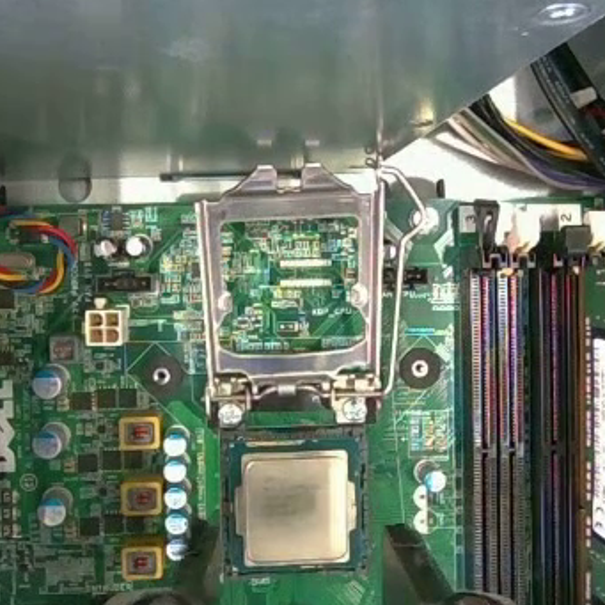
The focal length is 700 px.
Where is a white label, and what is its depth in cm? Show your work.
Location: (604, 346)
Edges: (604, 337), (604, 540)
Size in pixels = 540 - 337 = 203 px
Physical size ~ 5.5 cm
Depth = focal length * physical size / size in pixels = 700 * 5.5 / 203 = 19.0 cm
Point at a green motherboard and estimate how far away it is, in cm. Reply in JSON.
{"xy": [91, 453], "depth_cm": 20.2}
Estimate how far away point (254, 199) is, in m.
0.18
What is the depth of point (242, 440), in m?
0.20
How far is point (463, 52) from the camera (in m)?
0.09
